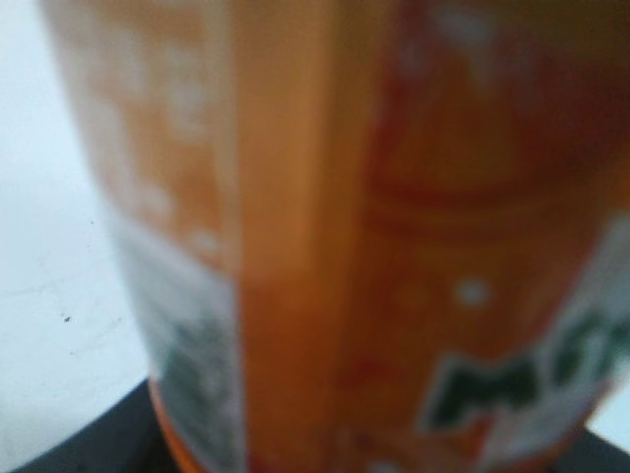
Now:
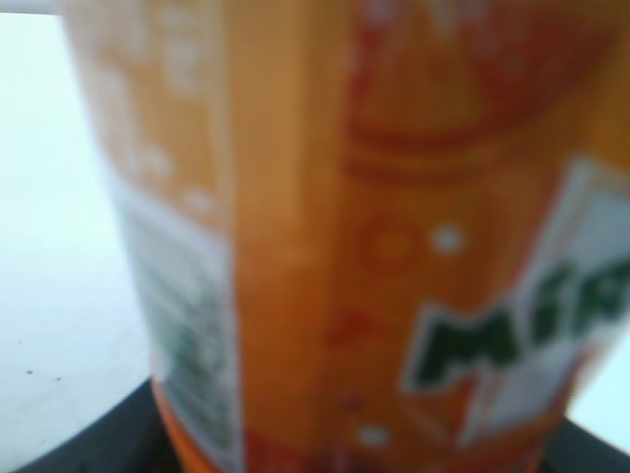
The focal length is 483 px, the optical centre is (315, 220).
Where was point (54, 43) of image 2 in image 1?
out of view
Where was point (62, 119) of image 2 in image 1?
out of view
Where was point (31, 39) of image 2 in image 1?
out of view
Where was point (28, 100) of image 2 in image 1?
out of view
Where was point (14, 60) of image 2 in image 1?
out of view
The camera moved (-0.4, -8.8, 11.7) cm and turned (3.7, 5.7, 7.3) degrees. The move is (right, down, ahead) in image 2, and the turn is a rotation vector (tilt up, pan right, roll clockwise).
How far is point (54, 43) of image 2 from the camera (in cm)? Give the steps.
Same point in image 1: out of view, so can't triangulate
Depth ≈ 44.5 cm
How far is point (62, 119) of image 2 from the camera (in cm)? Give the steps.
Same point in image 1: out of view, so can't triangulate
Depth ≈ 32.9 cm
